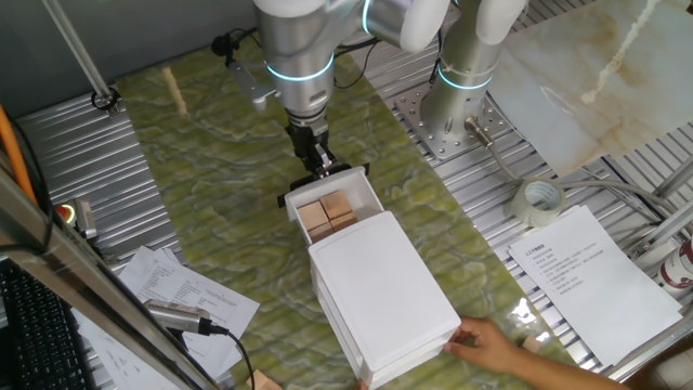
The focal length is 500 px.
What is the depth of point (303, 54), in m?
0.66
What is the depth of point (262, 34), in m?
0.65
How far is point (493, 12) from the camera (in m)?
0.92
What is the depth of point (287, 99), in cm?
74.3
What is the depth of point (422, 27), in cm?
64.8
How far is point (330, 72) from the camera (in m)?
0.74
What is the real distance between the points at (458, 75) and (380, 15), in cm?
47.5
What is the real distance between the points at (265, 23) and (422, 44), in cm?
21.2
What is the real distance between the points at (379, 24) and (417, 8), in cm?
5.7
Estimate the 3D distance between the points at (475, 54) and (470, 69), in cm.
4.3
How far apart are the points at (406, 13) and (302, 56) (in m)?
0.15
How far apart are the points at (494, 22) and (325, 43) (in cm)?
43.4
